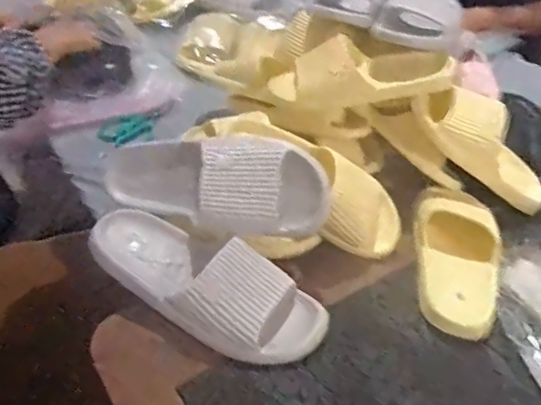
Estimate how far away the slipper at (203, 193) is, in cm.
67.0
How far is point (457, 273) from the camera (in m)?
0.67
